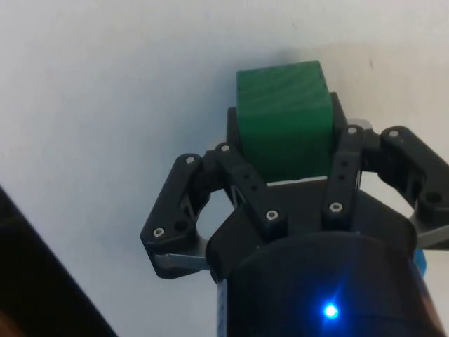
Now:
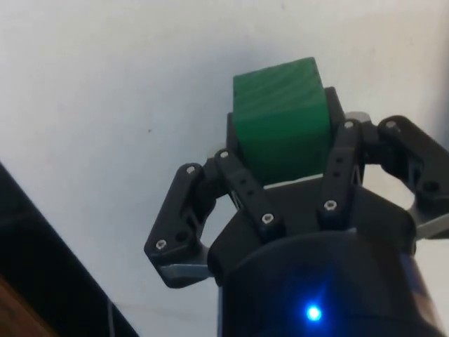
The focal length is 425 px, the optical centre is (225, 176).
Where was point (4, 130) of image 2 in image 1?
[24, 171]
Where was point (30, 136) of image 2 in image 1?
[54, 179]
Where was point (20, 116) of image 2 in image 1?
[45, 159]
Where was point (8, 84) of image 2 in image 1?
[34, 124]
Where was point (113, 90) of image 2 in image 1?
[158, 138]
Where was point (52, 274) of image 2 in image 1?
[58, 312]
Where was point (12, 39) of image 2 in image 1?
[46, 77]
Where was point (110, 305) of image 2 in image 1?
out of view
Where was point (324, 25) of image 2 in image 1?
[416, 85]
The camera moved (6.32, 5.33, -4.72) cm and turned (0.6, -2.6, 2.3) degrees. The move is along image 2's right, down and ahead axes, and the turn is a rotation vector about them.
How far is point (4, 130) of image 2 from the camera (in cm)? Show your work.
In image 1: (24, 171)
Lens distortion: small
With the camera's turn undone = (24, 171) rotated by (-0.6, 2.6, -2.3) degrees = (47, 183)
Disparity in y = 183 - 130 = 53 px
Pixels from centre = 183 - 176 = 7 px
Depth = (focal length * move down - pixels from centre * move ahead) / disparity = (425 * 5.33 - 7 * (-4.72)) / 53 = (2265.25 - (-33.04)) / 53 = 2298.29 / 53 = 43.4 cm
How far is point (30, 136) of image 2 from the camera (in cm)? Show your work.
In image 1: (54, 179)
Lens distortion: small
With the camera's turn undone = (54, 179) rotated by (-0.6, 2.6, -2.3) degrees = (76, 190)
Disparity in y = 190 - 136 = 54 px
Pixels from centre = 190 - 176 = 14 px
Depth = (focal length * move down - pixels from centre * move ahead) / disparity = (425 * 5.33 - 14 * (-4.72)) / 54 = (2265.25 - (-66.08)) / 54 = 2331.33 / 54 = 43.2 cm
